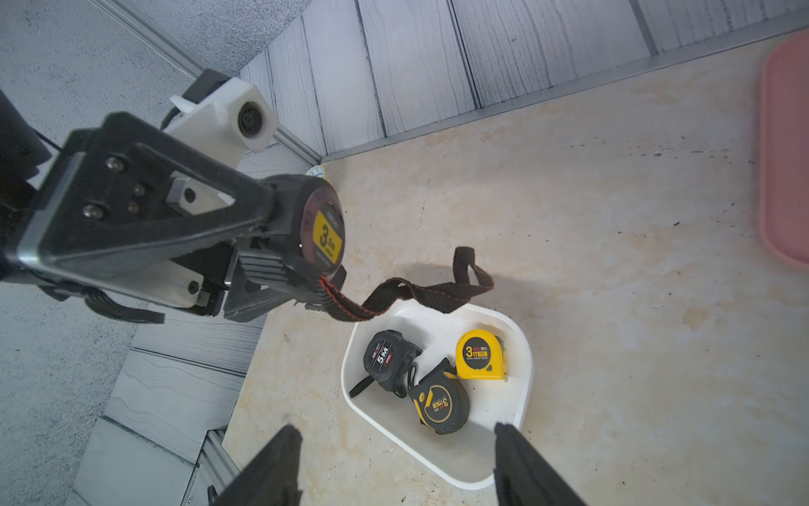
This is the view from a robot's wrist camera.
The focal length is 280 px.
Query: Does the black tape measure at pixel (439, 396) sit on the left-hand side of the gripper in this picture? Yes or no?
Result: no
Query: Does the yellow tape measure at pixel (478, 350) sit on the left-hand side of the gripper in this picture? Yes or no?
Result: no
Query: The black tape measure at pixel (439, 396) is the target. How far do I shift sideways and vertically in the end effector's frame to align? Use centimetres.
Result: right by 4.6 centimetres / down by 18.7 centimetres
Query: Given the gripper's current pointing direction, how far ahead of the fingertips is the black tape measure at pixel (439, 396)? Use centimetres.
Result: 17.5 centimetres
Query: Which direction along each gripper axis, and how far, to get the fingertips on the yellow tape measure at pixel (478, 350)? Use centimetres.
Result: right by 9.0 centimetres / down by 13.9 centimetres / forward by 19.4 centimetres
